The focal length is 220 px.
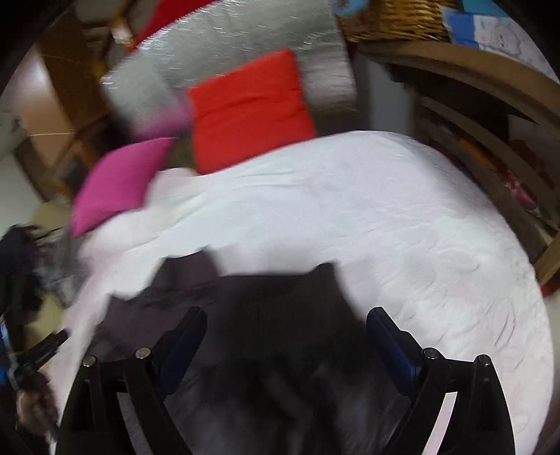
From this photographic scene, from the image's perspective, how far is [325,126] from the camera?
0.72m

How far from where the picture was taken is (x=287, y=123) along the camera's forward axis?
54.0 cm

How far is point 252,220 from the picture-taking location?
0.34m

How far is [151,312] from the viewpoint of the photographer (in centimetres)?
23.6

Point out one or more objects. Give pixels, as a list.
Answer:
- wicker basket [391, 17]
- blue-and-white printed sheet [490, 25]

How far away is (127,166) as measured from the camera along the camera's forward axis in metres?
0.49

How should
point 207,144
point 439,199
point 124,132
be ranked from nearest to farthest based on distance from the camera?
point 439,199 < point 207,144 < point 124,132

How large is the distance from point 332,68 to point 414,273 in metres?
0.72

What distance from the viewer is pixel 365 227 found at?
10.35 inches

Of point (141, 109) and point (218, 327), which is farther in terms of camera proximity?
point (141, 109)

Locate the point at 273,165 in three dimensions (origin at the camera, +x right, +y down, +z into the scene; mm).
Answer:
(-22, -181, 448)

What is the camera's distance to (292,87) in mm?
518

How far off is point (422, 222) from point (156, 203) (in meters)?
0.57

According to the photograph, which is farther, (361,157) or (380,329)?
(361,157)

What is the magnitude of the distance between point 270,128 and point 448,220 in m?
0.51

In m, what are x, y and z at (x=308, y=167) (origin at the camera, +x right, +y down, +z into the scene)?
(0.049, -0.155, 0.398)

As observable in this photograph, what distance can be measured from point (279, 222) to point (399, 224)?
17.0 centimetres

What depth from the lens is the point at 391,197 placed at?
0.28 meters
